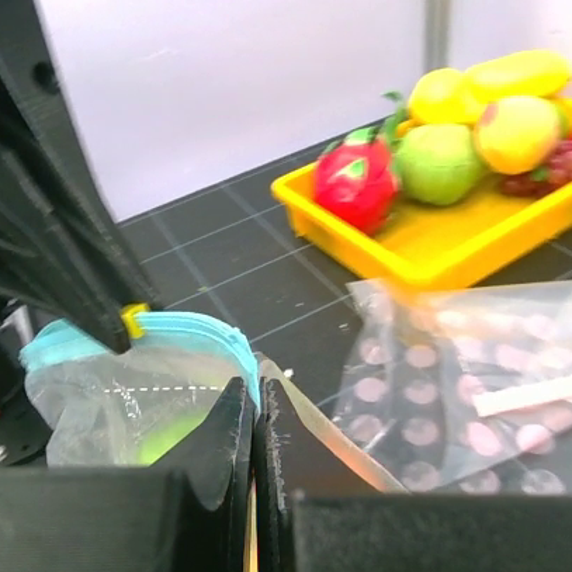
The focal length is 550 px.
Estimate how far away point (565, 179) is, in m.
0.542
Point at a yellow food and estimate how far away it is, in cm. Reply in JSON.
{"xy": [530, 72], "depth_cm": 62.8}
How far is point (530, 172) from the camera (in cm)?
58.6
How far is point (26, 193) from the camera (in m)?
0.157
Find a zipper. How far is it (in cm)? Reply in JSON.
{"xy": [58, 343], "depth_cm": 18.8}
